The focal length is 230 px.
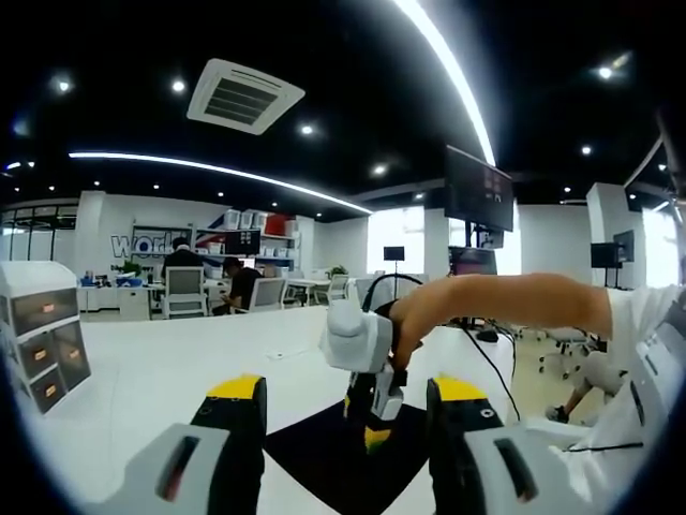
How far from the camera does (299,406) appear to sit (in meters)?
0.367

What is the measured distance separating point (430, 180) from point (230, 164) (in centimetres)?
388.8

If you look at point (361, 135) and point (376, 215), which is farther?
point (376, 215)

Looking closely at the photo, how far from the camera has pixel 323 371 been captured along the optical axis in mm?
526

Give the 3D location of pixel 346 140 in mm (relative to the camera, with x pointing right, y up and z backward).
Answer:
(-3, 1938, -2912)

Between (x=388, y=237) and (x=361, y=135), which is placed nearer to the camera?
(x=361, y=135)

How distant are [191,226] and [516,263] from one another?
6807 mm

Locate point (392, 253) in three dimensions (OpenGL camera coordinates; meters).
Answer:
(1.129, 0.455, -5.475)

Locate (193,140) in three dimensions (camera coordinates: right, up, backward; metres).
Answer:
(-2.314, 1.992, -2.375)

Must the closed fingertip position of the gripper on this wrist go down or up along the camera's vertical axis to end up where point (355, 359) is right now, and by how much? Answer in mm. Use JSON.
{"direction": "down", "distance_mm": 41}

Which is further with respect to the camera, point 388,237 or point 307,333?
point 388,237

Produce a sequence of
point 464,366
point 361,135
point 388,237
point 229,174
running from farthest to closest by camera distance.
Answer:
point 388,237 > point 229,174 > point 361,135 > point 464,366

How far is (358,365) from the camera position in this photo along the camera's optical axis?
8.78 inches

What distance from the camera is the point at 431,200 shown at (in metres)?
5.117

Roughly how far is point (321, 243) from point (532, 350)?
20.080 feet

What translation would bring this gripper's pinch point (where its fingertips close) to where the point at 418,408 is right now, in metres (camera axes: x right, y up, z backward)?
(0.138, -0.206, -0.231)

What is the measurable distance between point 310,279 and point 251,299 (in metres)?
2.683

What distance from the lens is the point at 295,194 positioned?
5337 millimetres

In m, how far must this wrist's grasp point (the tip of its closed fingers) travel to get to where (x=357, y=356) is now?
0.106

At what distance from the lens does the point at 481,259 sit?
1.075 metres

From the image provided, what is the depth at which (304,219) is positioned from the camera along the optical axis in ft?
21.118

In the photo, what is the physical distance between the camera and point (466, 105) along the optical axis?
1419 mm

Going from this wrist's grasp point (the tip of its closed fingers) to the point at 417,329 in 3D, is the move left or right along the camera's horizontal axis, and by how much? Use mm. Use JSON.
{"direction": "right", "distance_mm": 81}

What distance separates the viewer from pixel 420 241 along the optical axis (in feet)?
17.724

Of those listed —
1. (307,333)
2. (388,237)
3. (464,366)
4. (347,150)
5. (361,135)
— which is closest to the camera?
(464,366)

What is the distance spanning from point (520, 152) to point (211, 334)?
4.010 meters
